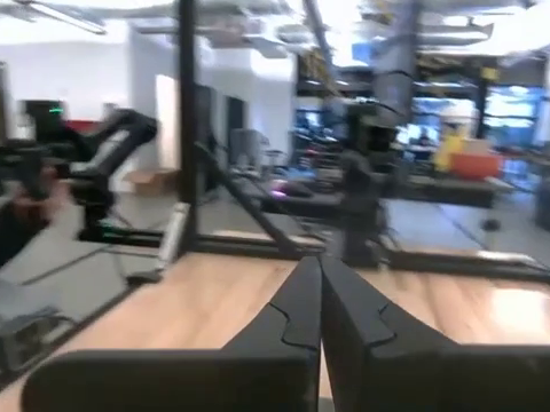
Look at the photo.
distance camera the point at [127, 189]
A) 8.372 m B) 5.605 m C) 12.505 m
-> B)
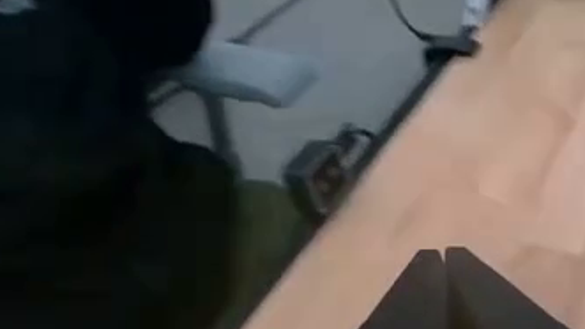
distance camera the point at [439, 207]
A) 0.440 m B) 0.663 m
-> A)
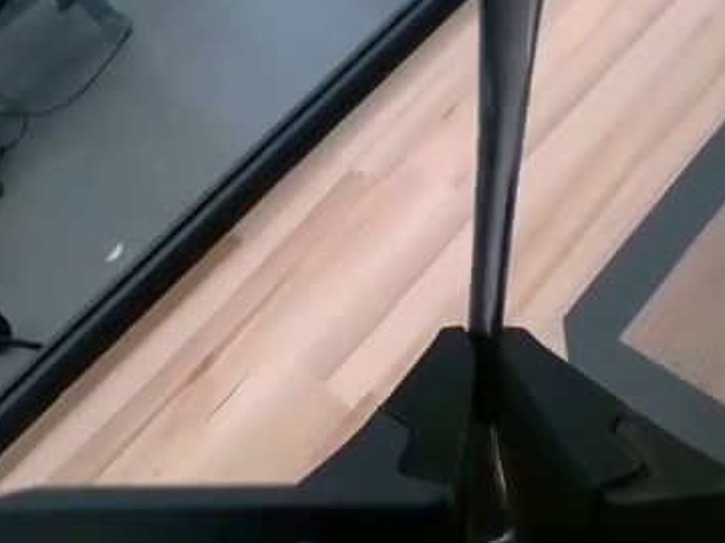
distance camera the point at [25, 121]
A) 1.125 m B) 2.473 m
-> B)
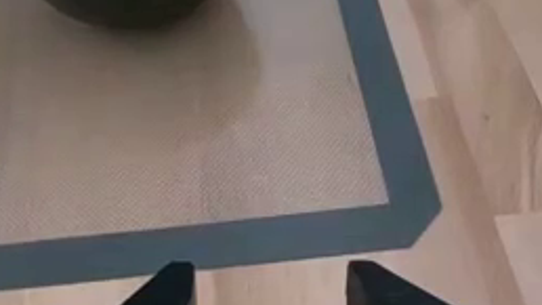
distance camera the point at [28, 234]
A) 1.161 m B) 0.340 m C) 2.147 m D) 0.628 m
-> B)
